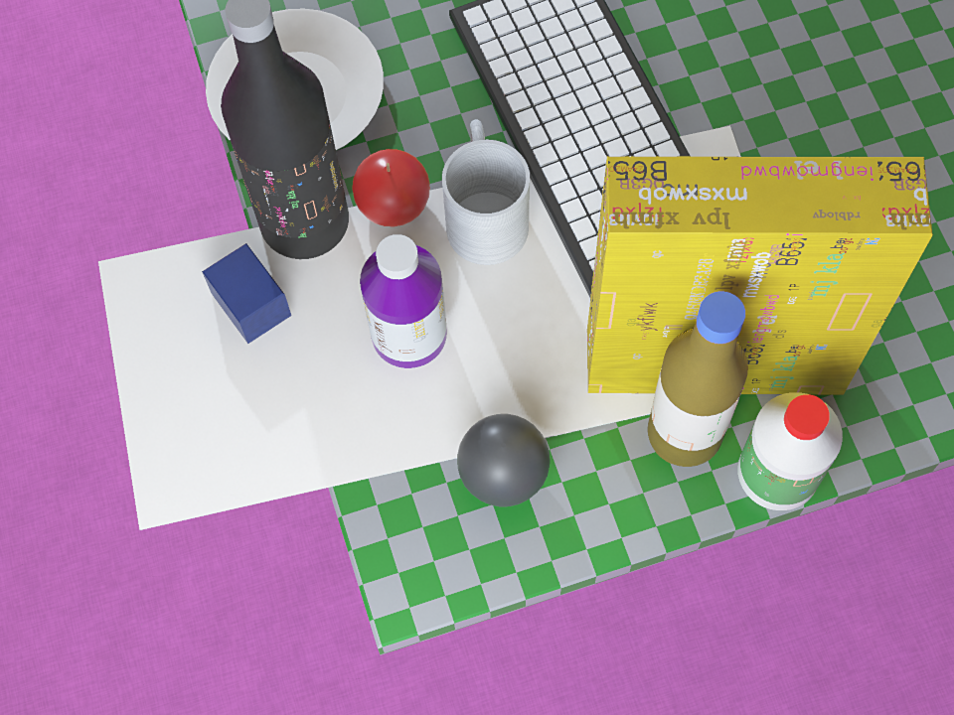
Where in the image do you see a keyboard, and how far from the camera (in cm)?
[566,102], 131.9 cm

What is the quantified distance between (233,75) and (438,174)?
0.865ft

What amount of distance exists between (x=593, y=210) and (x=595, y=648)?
37.69 inches

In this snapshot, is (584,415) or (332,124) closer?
(584,415)

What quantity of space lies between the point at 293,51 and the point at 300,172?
0.804 ft

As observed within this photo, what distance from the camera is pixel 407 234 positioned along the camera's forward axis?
1294 millimetres

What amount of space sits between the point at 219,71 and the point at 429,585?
48.8cm

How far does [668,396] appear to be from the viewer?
3.635 ft

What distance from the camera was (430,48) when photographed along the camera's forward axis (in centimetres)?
136.5

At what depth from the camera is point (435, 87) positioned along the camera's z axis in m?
1.35

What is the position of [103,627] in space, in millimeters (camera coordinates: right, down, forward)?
(-509, 368, 2109)

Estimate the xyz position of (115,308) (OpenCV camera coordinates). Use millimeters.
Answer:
(-298, -41, 1273)

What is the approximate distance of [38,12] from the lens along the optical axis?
2.49m

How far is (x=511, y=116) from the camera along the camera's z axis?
131.9 cm

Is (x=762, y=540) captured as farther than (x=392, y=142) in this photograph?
Yes

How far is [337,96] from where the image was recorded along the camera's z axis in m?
1.34

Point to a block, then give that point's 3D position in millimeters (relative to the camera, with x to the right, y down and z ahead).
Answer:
(246, 293), at (-183, -51, 1227)

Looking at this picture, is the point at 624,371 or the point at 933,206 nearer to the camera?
the point at 624,371

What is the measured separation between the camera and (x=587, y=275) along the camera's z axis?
126.1 centimetres
